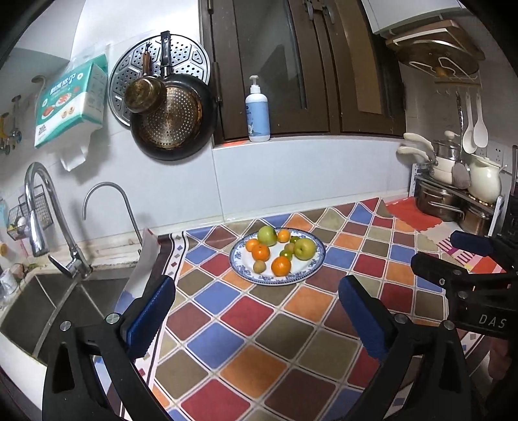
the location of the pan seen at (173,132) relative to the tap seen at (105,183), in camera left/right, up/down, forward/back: 15 centimetres right, 12 centimetres up and 6 centimetres forward
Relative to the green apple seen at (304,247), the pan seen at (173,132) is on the left in the image.
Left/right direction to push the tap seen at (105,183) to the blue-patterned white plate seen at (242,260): right.
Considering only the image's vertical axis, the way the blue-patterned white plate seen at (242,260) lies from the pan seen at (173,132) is down.
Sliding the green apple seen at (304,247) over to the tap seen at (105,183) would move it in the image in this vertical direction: up.
